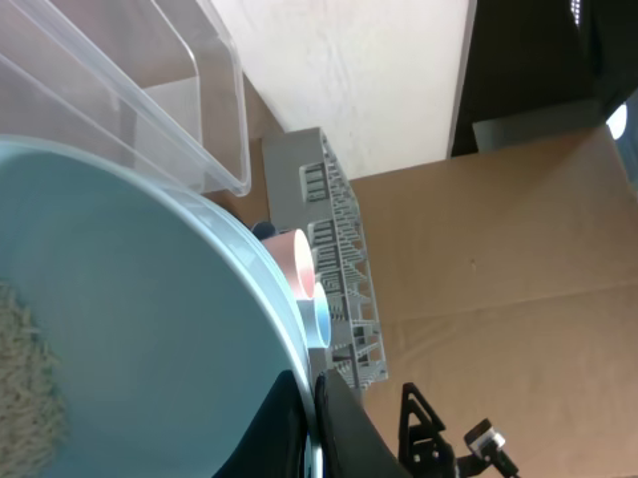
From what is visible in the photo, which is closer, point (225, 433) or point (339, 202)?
point (225, 433)

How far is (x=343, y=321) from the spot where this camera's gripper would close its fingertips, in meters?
0.551

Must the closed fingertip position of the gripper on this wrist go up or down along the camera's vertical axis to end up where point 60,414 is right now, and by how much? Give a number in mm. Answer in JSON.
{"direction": "down", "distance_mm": 22}

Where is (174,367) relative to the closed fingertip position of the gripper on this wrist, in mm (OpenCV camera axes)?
(-41, 6, 36)

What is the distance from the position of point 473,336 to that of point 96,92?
1071mm

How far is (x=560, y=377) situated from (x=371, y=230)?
22.70 inches

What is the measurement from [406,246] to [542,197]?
36.2cm

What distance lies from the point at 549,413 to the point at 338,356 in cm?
68.3

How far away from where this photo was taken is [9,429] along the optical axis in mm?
124

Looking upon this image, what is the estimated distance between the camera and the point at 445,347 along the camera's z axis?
1.093 metres

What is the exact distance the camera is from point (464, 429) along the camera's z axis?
105.2cm

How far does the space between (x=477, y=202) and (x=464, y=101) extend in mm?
297

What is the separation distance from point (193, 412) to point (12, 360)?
0.056m

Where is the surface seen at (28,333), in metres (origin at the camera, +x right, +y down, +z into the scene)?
(-0.089, 0.029, 0.129)

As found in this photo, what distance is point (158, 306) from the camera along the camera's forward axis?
12.6 cm

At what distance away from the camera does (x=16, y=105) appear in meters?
0.180

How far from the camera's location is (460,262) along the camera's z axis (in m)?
1.122

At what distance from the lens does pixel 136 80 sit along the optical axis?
0.329 metres

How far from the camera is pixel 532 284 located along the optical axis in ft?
3.505

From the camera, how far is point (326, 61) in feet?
2.273

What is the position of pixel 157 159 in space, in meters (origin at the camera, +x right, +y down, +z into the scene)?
(-0.088, -0.043, 0.233)

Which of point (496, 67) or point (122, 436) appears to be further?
point (496, 67)

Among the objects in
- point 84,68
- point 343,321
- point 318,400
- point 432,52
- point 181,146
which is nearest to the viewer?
point 318,400

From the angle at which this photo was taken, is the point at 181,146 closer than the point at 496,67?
Yes

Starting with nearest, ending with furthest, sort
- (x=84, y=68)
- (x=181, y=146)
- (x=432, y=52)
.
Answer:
(x=84, y=68) < (x=181, y=146) < (x=432, y=52)

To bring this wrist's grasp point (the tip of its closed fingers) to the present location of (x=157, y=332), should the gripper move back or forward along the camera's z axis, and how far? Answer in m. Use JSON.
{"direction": "forward", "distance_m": 0.034}

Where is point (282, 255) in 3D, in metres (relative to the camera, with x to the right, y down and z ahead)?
(-0.036, 0.016, 0.425)
